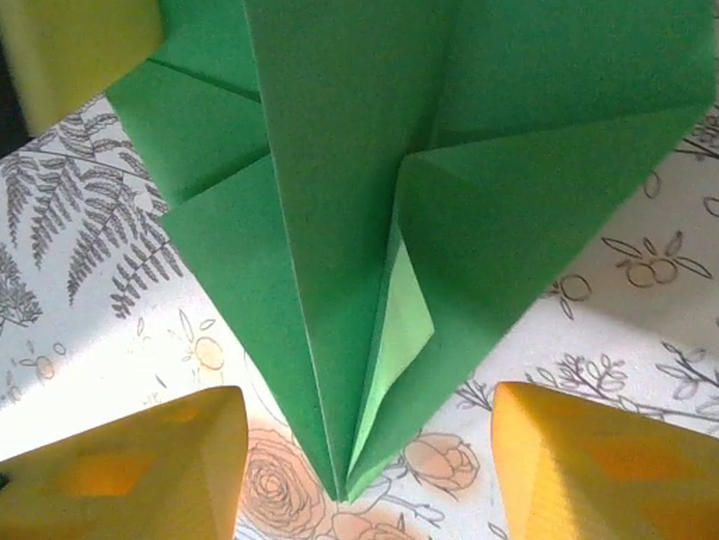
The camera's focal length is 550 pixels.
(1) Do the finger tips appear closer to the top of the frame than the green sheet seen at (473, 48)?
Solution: no
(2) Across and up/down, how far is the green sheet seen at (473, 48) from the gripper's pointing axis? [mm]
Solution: right by 20 mm, then up by 54 mm
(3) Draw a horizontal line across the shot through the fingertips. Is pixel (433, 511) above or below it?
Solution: below
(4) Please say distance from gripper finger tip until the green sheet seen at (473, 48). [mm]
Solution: 69 mm
